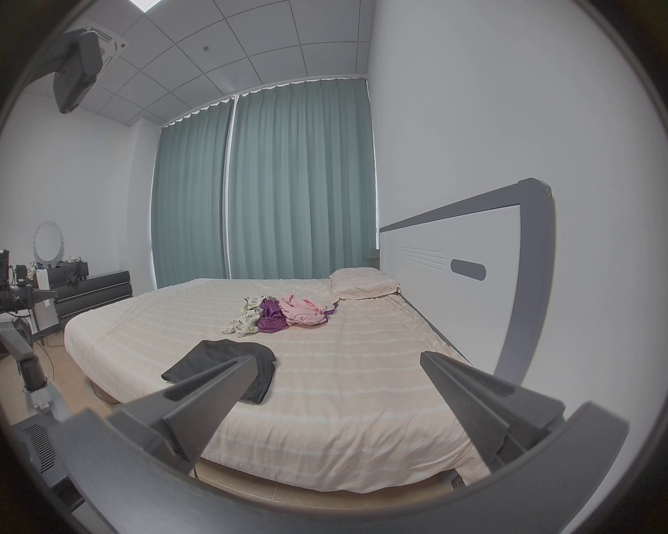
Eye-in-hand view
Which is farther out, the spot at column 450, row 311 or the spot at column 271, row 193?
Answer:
spot at column 271, row 193
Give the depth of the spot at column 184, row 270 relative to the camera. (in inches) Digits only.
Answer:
82.1
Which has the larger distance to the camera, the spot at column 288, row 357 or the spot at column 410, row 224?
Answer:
spot at column 410, row 224
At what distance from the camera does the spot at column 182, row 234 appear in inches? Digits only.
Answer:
79.4
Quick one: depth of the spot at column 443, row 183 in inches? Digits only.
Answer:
20.4
